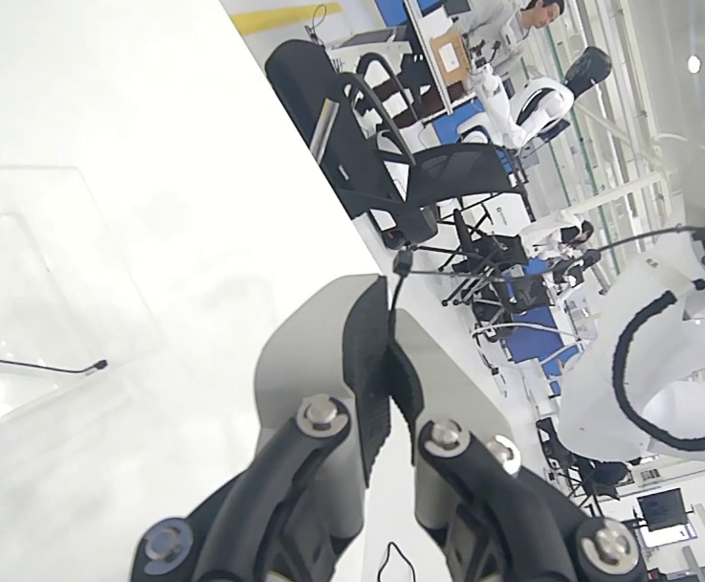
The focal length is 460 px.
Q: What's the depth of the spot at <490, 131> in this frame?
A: approx. 2.316 meters
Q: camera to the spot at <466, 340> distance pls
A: approx. 3.867 meters
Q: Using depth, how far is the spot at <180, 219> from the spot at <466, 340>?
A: approx. 3.731 meters
